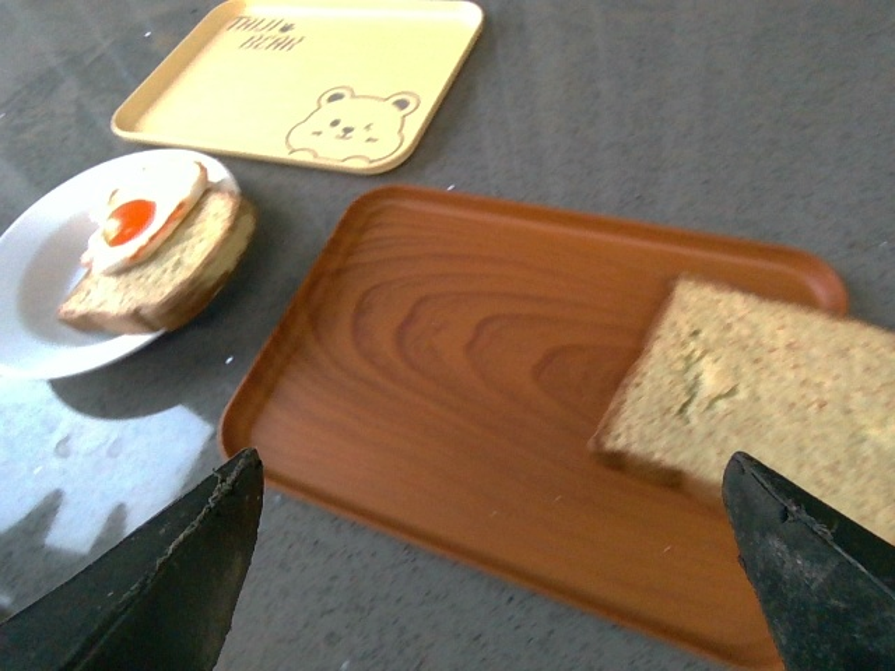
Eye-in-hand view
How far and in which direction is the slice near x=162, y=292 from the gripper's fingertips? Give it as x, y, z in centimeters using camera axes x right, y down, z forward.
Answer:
(-17.3, -5.1, 22.2)
